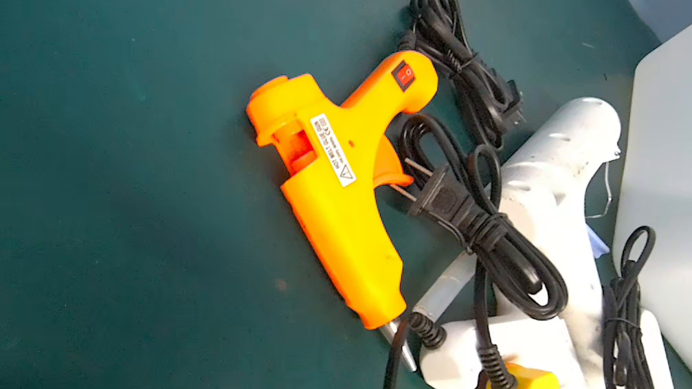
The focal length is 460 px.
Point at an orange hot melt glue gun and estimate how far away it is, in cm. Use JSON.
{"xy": [338, 154], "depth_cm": 17.6}
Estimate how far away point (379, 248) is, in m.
0.18
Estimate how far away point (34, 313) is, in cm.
13.2
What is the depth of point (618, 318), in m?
0.25
